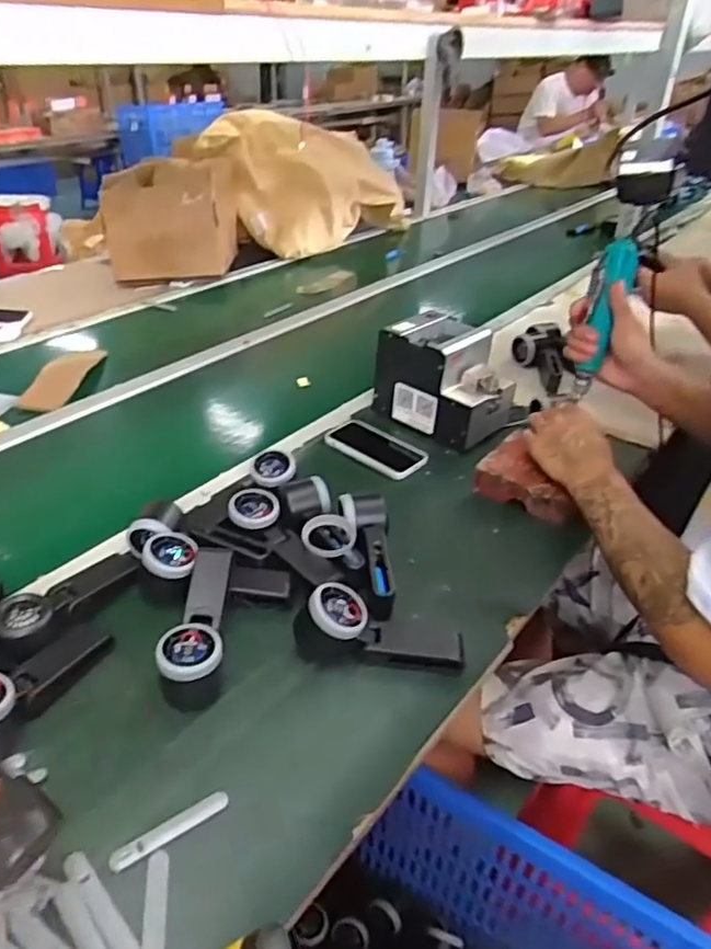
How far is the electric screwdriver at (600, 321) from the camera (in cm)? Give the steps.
Edges: (634, 240), (573, 389)
Actual size across the view: about 20.5 cm
Size in pixels = sqrt((634 - 573)^2 + (389 - 240)^2) = 161 px
Focal length: about 650 px
Distance from the camera = focal length * actual size / size in pixels = 650 * 20.5 / 161 = 82.8 cm
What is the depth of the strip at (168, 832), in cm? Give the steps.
Edges: (109, 866), (228, 797)
Actual size across the view: about 10.6 cm
Size in pixels = sqrt((228 - 109)^2 + (866 - 797)^2) = 138 px
Distance from the camera = focal length * actual size / size in pixels = 650 * 10.6 / 138 = 49.9 cm
